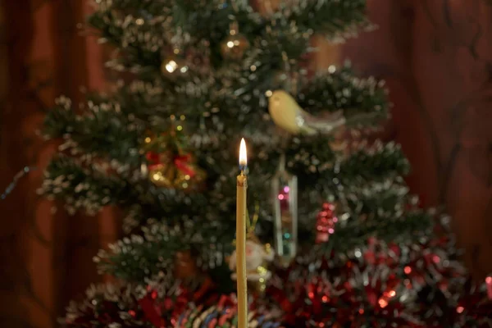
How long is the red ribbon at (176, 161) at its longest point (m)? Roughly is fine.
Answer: Estimated 0.06 m.
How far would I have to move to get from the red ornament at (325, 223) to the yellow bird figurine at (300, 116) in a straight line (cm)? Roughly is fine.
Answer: The distance is about 13 cm.
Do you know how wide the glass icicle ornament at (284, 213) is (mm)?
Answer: 26 mm wide.
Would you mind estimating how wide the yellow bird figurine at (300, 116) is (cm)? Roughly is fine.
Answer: I'd estimate 3 cm.
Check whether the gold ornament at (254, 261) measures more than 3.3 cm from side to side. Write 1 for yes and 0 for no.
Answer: 1
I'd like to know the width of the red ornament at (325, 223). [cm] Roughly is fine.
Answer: Somewhere near 2 cm.
